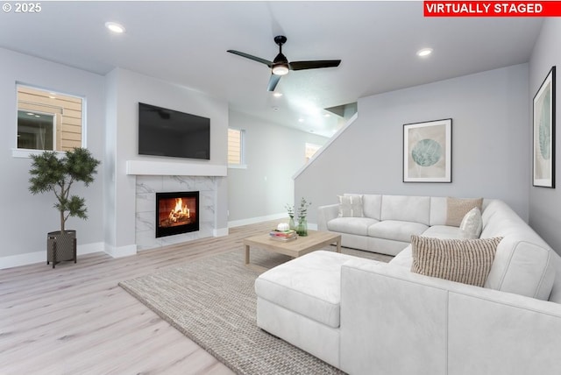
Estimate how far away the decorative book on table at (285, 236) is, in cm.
318.0
